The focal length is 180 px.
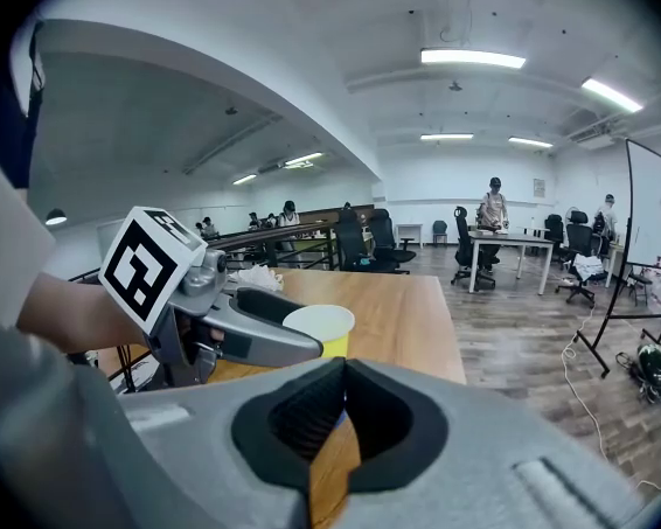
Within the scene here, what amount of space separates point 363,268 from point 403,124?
4115 mm

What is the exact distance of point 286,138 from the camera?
408.1 cm

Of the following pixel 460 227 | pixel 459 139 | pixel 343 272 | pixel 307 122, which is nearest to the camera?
pixel 343 272

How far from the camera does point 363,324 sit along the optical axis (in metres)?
0.457

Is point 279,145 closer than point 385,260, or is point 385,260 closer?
point 385,260

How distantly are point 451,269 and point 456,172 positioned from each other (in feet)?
10.644

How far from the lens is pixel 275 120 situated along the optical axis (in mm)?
3203

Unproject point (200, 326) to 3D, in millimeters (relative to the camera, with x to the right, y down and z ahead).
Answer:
(-99, 46, 114)

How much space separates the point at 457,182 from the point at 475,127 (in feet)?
5.328

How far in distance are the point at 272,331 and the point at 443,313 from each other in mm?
503

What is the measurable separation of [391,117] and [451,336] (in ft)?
16.302

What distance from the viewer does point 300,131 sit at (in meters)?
3.814

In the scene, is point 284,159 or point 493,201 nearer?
point 493,201

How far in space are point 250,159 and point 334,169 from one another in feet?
9.018

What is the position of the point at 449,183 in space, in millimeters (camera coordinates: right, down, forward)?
(3411, -2394, 4266)

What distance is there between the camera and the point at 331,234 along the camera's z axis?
2711 millimetres

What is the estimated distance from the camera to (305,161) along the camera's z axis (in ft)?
16.624

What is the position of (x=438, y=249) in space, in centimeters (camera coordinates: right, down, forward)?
(315.9, -46.7, 463.5)

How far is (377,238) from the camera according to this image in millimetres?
2720

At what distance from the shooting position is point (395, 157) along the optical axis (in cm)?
466.8

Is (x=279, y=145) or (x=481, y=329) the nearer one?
(x=481, y=329)

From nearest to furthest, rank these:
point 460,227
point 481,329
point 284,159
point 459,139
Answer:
point 481,329 → point 460,227 → point 459,139 → point 284,159

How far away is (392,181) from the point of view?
4926 millimetres
